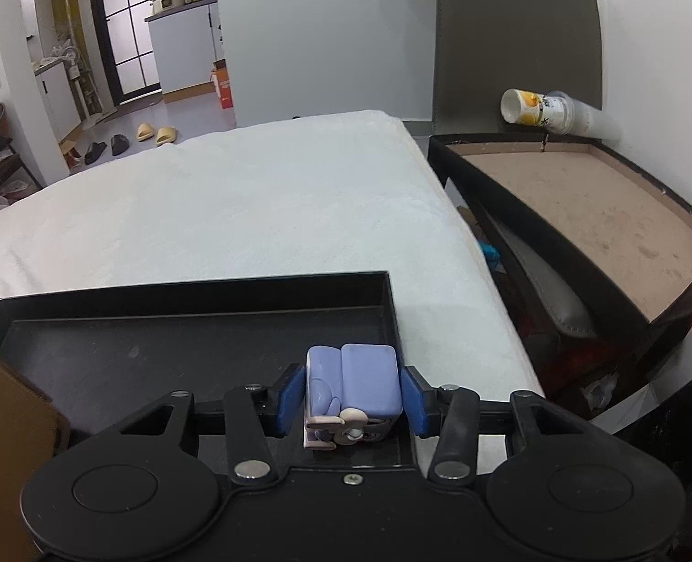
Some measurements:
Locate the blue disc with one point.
This image doesn't seem to have a blue disc in it.
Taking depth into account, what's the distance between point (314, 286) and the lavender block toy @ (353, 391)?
About 10.8 cm.
